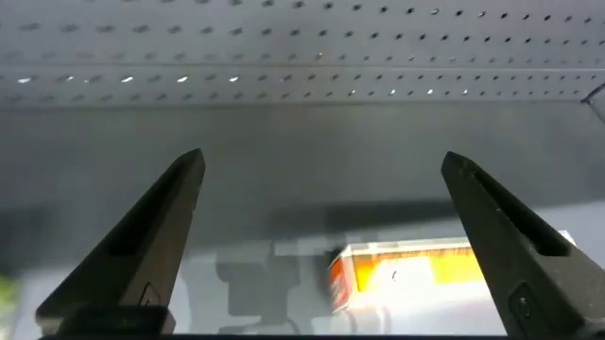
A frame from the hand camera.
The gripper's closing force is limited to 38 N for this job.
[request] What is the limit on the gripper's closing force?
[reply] 38 N
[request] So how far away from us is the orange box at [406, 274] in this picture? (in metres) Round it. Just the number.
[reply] 0.21
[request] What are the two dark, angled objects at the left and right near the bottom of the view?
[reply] Gripper fingers
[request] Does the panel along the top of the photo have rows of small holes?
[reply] Yes, it does
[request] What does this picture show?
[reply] A gripper's two dark fingers are open above a grey shelf, with a brightly lit orange and white box between them and a perforated panel behind.
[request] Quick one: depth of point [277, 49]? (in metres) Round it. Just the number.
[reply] 0.30
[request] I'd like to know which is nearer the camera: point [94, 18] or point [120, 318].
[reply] point [120, 318]
